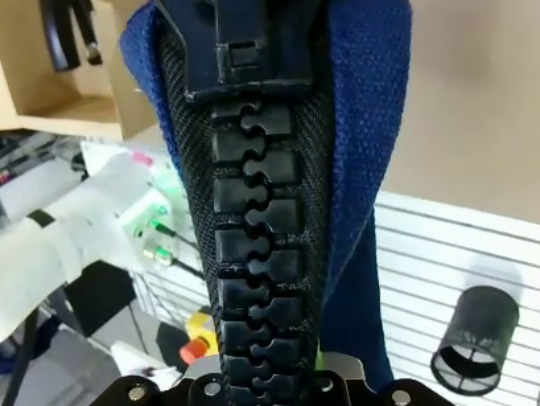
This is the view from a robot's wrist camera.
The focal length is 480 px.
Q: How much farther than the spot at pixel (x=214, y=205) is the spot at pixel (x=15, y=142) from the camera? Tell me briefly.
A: About 206.6 cm.
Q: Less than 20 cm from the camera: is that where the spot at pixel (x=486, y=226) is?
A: No.
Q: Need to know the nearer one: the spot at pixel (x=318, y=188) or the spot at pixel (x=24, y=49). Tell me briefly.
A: It's the spot at pixel (x=318, y=188).
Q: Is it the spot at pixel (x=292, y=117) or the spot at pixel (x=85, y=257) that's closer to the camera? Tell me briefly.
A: That would be the spot at pixel (x=292, y=117).
